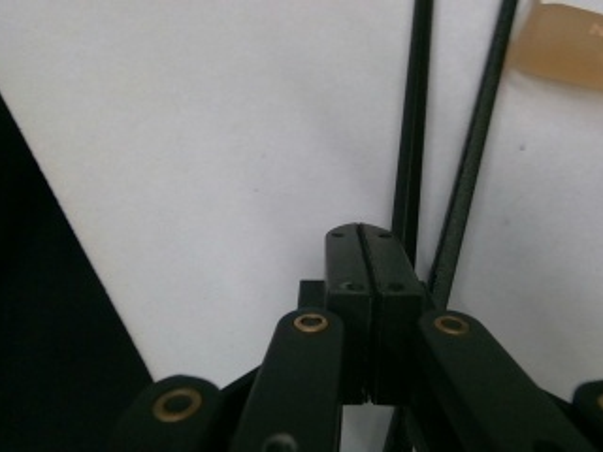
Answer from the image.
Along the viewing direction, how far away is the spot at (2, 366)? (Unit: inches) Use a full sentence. Looking through the camera, the spot at (2, 366) is about 8.0 inches away.
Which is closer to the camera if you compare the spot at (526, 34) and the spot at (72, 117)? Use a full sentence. Looking at the spot at (526, 34) and the spot at (72, 117), what sits nearer the lens is the spot at (526, 34).
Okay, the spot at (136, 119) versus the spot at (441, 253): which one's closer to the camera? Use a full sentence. Between the spot at (136, 119) and the spot at (441, 253), the one more in the foreground is the spot at (441, 253).
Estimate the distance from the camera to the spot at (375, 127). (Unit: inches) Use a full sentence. The spot at (375, 127) has a depth from the camera of 4.8 inches.
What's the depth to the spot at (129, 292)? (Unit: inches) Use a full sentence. The camera depth at the spot at (129, 292) is 4.8 inches.
